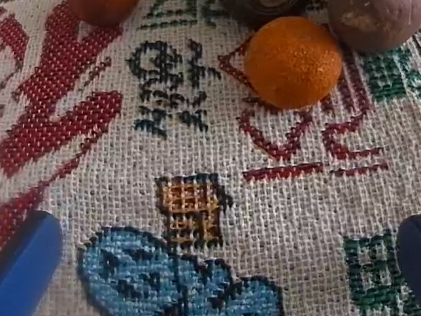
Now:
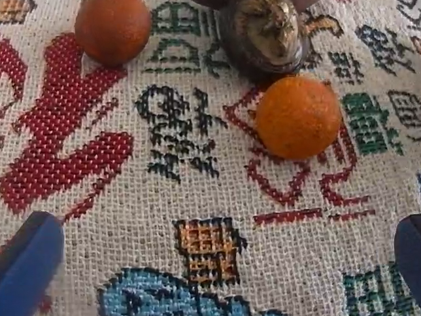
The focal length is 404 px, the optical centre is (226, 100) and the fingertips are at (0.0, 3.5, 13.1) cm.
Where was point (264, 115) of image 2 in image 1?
[249, 60]
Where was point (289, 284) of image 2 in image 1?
[278, 248]
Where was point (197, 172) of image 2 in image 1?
[184, 126]
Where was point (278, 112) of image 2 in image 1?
[261, 56]
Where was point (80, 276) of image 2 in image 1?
[63, 235]
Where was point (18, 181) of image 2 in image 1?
[13, 146]
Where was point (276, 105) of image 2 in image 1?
[260, 48]
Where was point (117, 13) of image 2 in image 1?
out of view
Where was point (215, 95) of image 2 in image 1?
[210, 46]
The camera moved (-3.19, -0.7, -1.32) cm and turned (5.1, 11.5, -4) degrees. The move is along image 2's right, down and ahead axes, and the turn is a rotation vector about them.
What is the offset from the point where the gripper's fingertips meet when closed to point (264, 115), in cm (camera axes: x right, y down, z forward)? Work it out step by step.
Match in image 1: (249, 60)
Lens distortion: small
Without the rotation = (249, 60) rotated by (-5.1, -11.5, 4) degrees = (169, 95)
Shift in x = 169 - 264 = -95 px
Pixels from centre = 169 - 226 = -57 px
Depth = (focal length * move right - pixels from centre * move ahead) / shift = (404 * (-3.19) - (-57) * (-1.32)) / (-95) = (-1288.76 - 75.24) / (-95) = -1364 / (-95) = 14.4 cm
Right of the camera = (x - centre x) * depth / focal length = (264 - 226) * 14.4 / 404 = 1.4 cm
Down from the camera = (y - centre y) * depth / focal length = (115 - 100) * 14.4 / 404 = 0.5 cm
Offset = (right, down, depth) - fingertips = (1.4, 0.5, 14.4) - (0.0, 3.5, 13.1) = (1.4, -3.0, 1.3) cm
Between the fingers? no
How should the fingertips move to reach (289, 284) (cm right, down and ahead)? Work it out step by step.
Match in image 1: (278, 248)
Lens distortion: significant, but it mostly cancels in the depth
Without the rotation = (278, 248) rotated by (-5.1, -11.5, 4) degrees = (185, 290)
Shift in x = 185 - 289 = -104 px
Pixels from centre = 185 - 226 = -41 px
Depth = (focal length * move right - pixels from centre * move ahead) / shift = (404 * (-3.19) - (-41) * (-1.32)) / (-104) = (-1288.76 - 54.12) / (-104) = -1342.88 / (-104) = 12.9 cm
Right of the camera ~ 2.2 cm
Down from the camera ~ 6.4 cm
Offset = (right, down, depth) - fingertips = (2.2, 6.4, 12.9) - (0.0, 3.5, 13.1) = (2.2, 2.9, -0.2) cm
Between the fingers? no
